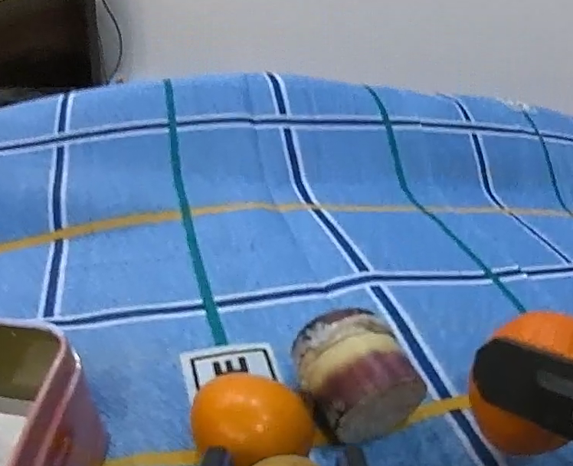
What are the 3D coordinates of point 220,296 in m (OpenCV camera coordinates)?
(-0.031, 0.030, 0.216)

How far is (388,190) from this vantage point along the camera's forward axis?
0.324m

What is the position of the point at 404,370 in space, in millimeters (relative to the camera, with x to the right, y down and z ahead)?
(38, 43, 143)

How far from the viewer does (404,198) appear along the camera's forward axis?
32.1 centimetres

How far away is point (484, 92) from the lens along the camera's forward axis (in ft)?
3.866

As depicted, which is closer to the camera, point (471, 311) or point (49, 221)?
point (471, 311)

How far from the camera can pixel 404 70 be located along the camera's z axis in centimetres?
125.1

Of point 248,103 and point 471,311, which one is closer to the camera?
point 471,311

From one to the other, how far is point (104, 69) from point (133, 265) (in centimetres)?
165.8

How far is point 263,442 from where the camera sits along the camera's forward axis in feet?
0.401

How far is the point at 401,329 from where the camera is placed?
0.197 metres

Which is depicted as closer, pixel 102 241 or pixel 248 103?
pixel 102 241

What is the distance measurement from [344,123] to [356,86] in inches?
1.91

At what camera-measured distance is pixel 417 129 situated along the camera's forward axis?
1.133 feet

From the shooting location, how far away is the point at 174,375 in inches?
6.75

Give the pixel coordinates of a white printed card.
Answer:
(229, 365)

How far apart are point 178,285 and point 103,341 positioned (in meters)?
0.049

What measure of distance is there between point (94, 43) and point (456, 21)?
3.875 feet
